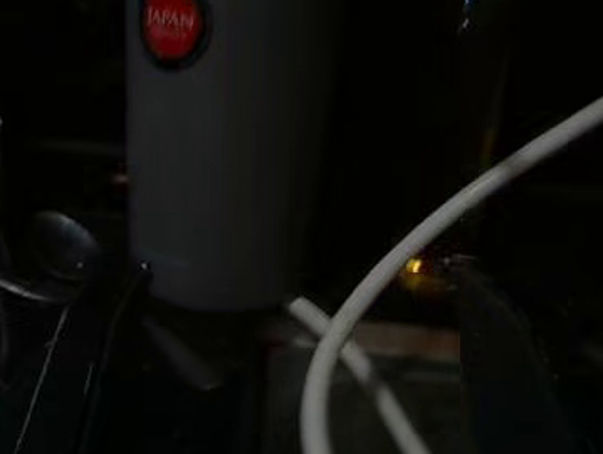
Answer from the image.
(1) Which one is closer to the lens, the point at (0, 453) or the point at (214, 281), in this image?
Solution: point at (0, 453)
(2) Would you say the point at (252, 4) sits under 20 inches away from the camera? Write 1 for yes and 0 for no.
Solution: 1
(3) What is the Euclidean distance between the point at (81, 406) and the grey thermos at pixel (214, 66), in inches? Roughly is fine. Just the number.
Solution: 11
